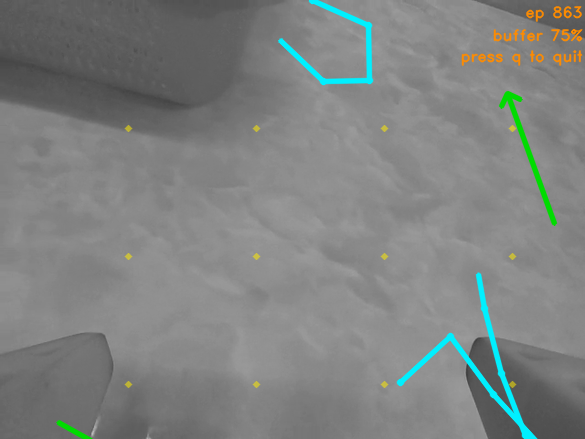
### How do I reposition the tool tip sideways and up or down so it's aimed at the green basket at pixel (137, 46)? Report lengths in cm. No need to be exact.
8 centimetres left, 7 centimetres up

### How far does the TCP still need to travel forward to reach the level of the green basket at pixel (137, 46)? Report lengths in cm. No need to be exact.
13 centimetres

